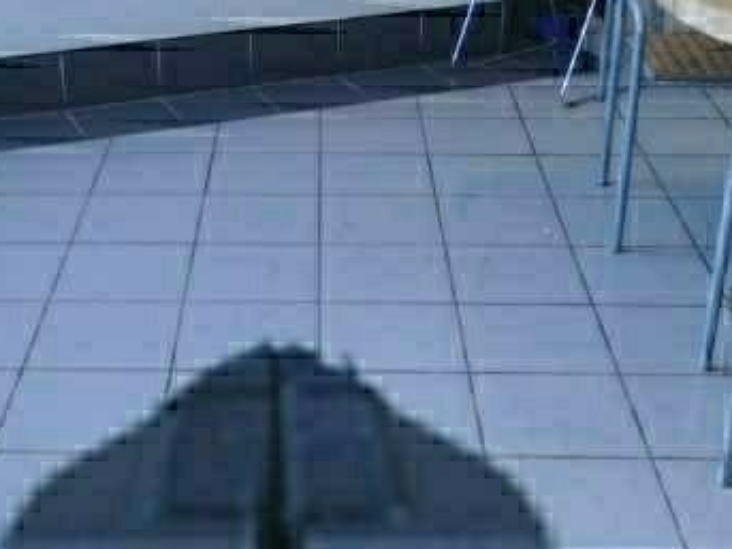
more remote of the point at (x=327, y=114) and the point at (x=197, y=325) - the point at (x=327, y=114)
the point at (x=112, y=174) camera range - 3.21 m
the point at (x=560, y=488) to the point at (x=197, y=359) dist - 0.70 m
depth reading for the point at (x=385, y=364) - 2.47 m
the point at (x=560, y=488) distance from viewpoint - 2.16 m
